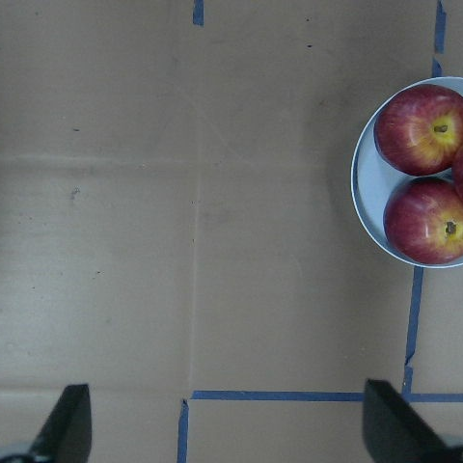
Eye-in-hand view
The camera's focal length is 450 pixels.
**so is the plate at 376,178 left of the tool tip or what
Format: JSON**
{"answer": false}

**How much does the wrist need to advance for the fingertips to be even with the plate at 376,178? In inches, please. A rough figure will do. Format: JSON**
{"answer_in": 11}

